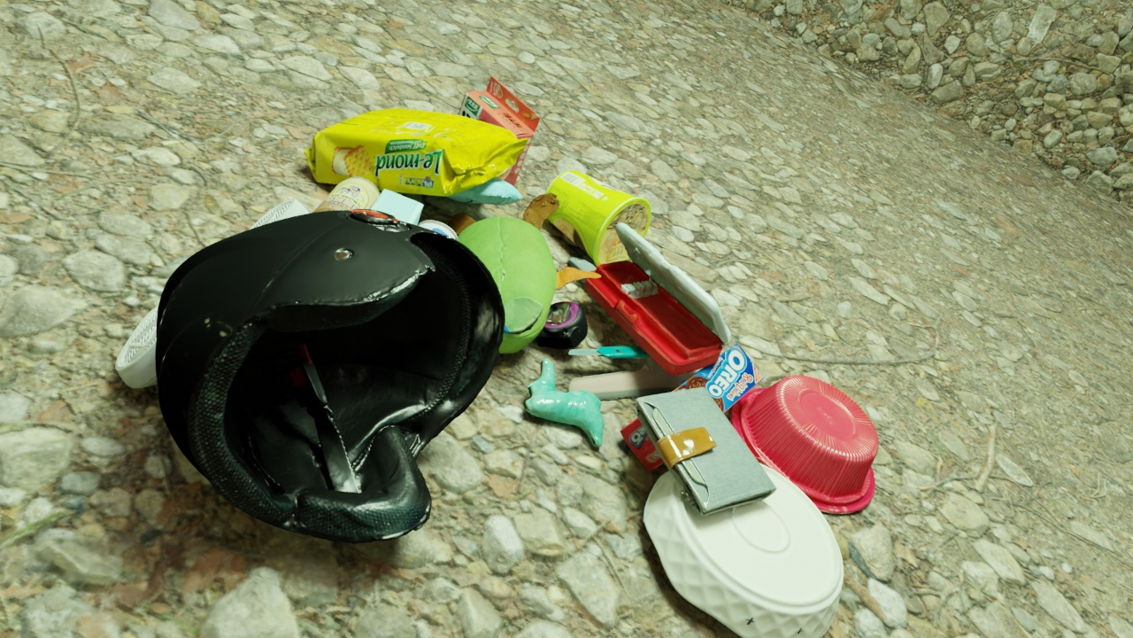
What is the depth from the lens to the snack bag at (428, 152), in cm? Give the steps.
Opposite edges: (312, 139), (516, 162)
Actual size across the view ~ 25.7 cm
Size in pixels = sqrt((516 - 312)**2 + (162 - 139)**2) = 205 px
Focal length ~ 810 px
Distance from the camera = focal length * actual size / size in pixels = 810 * 25.7 / 205 = 101.5 cm
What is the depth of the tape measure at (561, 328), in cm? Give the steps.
Opposite edges: (538, 334), (587, 334)
Actual size across the view ~ 5.6 cm
Size in pixels = 587 - 538 = 49 px
Distance from the camera = focal length * actual size / size in pixels = 810 * 5.6 / 49 = 92.6 cm
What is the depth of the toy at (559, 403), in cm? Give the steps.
Opposite edges: (528, 386), (604, 424)
Actual size across the view ~ 9.0 cm
Size in pixels = sqrt((604 - 528)**2 + (424 - 386)**2) = 85 px
Distance from the camera = focal length * actual size / size in pixels = 810 * 9.0 / 85 = 85.8 cm
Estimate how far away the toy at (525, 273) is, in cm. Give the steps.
Opposite edges: (511, 217), (561, 348)
Actual size across the view ~ 16.2 cm
Size in pixels = sqrt((561 - 511)**2 + (348 - 217)**2) = 140 px
Distance from the camera = focal length * actual size / size in pixels = 810 * 16.2 / 140 = 93.7 cm
